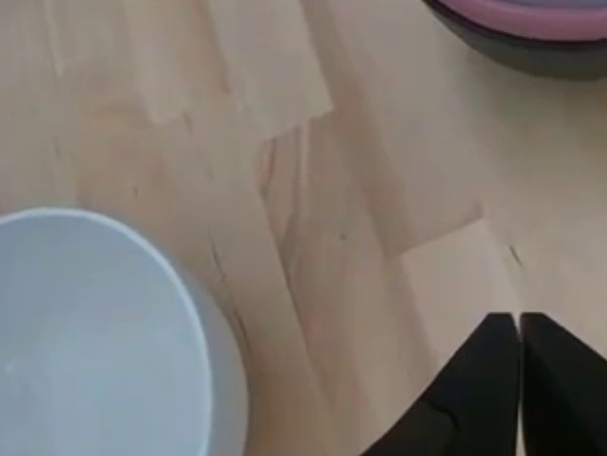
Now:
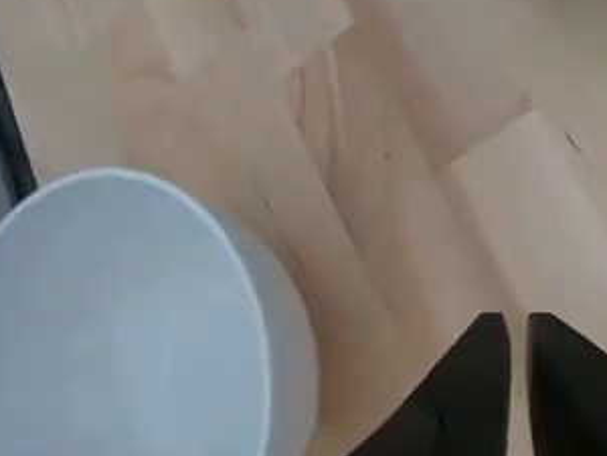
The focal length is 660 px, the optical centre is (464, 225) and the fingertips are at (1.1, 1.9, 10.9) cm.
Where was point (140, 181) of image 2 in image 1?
[101, 223]
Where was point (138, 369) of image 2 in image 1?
[57, 404]
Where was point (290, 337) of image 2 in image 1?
[228, 384]
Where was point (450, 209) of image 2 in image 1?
[394, 295]
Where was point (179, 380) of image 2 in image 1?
[98, 418]
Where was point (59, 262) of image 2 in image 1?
[1, 288]
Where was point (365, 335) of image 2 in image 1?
[295, 395]
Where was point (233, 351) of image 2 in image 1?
[161, 396]
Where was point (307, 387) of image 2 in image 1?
[237, 435]
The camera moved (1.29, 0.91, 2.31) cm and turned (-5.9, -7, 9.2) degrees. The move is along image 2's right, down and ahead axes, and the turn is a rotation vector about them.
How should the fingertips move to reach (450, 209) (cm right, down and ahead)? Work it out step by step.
Match in image 1: (394, 295)
Lens distortion: small
Without the rotation = (394, 295) rotated by (5.9, 7, -9.2) degrees = (481, 231)
Parallax in x = 481 - 450 = 31 px
Pixels from centre = 481 - 464 = 17 px
Depth = (focal length * move right - pixels from centre * move ahead) / parallax = (660 * 1.29 - 17 * 2.31) / 31 = (851.4 - 39.27) / 31 = 812.13 / 31 = 26.2 cm
Right of the camera = (x - centre x) * depth / focal length = (450 - 464) * 26.2 / 660 = -0.6 cm
Down from the camera = (y - centre y) * depth / focal length = (209 - 225) * 26.2 / 660 = -0.6 cm
From the fingertips = (right, down, depth) - fingertips = (-0.6, -0.6, 26.2) - (1.1, 1.9, 10.9) = (-1.7, -2.5, 15.3) cm
Would closing now pinch that exact spot? no
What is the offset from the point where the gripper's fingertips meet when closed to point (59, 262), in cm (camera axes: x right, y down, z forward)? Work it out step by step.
Match in image 1: (1, 288)
Lens distortion: small
Without the rotation = (1, 288) rotated by (5.9, 7, -9.2) degrees = (125, 279)
Parallax in x = 125 - 59 = 66 px
Pixels from centre = 125 - 464 = -339 px
Depth = (focal length * move right - pixels from centre * move ahead) / parallax = (660 * 1.29 - (-339) * 2.31) / 66 = (851.4 - (-783.09)) / 66 = 1634.49 / 66 = 24.8 cm
Right of the camera = (x - centre x) * depth / focal length = (59 - 464) * 24.8 / 660 = -15.2 cm
Down from the camera = (y - centre y) * depth / focal length = (262 - 225) * 24.8 / 660 = 1.4 cm
From the fingertips = (right, down, depth) - fingertips = (-15.2, 1.4, 24.8) - (1.1, 1.9, 10.9) = (-16.3, -0.5, 13.9) cm
Would closing now pinch that exact spot? no
